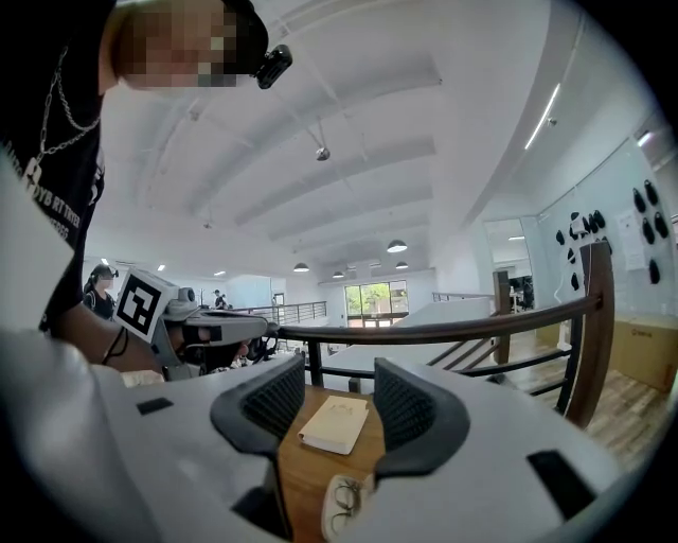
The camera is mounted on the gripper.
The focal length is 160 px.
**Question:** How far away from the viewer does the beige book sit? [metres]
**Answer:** 0.38m.

